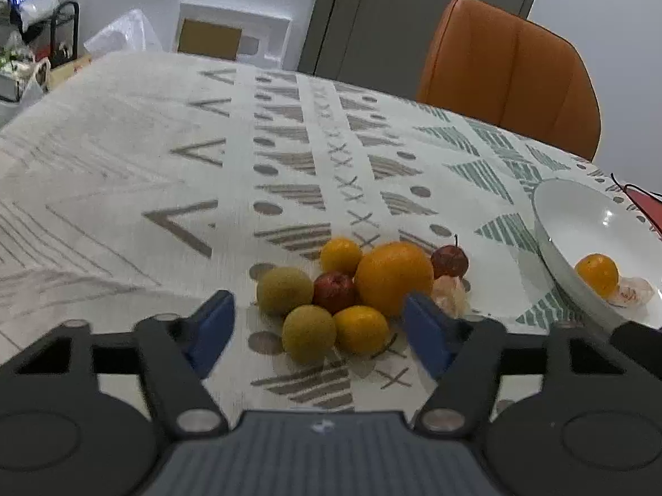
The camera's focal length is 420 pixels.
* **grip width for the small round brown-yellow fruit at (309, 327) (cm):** 2.5
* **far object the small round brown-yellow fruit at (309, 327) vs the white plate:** white plate
